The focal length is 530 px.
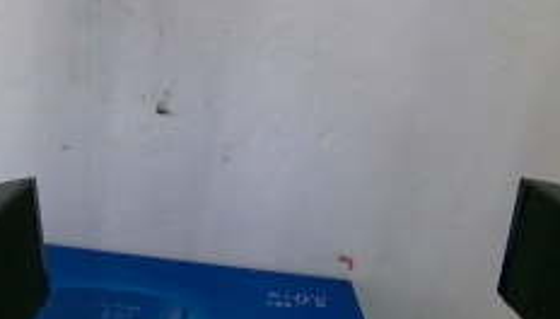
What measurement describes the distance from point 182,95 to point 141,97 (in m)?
0.022

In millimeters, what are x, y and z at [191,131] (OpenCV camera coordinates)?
(-48, -15, 281)

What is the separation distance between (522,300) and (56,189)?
251mm

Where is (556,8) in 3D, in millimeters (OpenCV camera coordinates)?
(135, -74, 276)

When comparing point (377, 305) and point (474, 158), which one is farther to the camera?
point (377, 305)

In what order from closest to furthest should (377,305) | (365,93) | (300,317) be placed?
(300,317)
(365,93)
(377,305)

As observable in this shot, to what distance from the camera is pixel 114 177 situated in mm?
285

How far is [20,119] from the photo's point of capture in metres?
0.273

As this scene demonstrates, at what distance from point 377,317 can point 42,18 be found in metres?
0.253

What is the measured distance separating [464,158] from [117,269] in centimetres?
19.8

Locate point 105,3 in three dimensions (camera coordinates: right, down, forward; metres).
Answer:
(-0.088, -0.078, 0.261)

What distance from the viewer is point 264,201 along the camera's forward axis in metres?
0.294

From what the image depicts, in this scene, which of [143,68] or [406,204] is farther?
[406,204]

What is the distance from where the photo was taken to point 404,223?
30.3 centimetres

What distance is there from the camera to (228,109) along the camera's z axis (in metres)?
0.279

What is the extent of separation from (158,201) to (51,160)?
0.207ft

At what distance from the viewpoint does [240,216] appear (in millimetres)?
295

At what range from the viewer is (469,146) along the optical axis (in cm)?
29.3

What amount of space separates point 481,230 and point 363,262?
0.224 ft

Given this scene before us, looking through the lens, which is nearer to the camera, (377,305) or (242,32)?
(242,32)

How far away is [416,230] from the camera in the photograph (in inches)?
11.98

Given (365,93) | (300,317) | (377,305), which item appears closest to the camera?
(300,317)

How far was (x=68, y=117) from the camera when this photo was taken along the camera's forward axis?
27.5 cm
